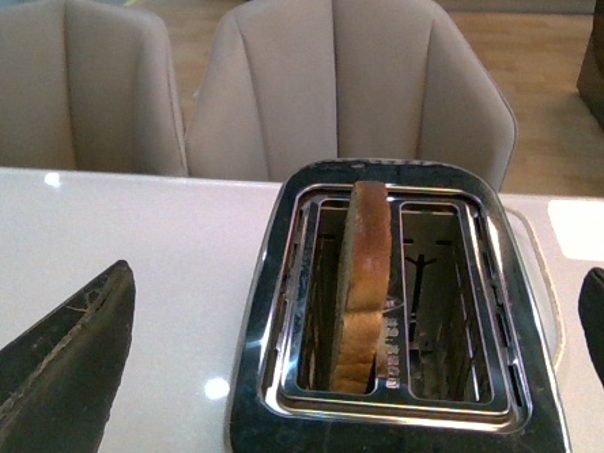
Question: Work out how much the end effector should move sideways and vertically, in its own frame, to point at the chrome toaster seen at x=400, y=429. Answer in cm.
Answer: Move 3.0 cm right and 14.4 cm down.

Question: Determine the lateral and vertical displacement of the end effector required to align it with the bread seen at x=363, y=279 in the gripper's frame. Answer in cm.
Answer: You'd move 1.7 cm right and 11.1 cm down.

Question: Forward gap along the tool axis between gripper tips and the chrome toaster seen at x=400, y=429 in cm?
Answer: Around 6.6 cm to go.

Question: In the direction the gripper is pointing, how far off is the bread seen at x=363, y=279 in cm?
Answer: Close to 12.3 cm.

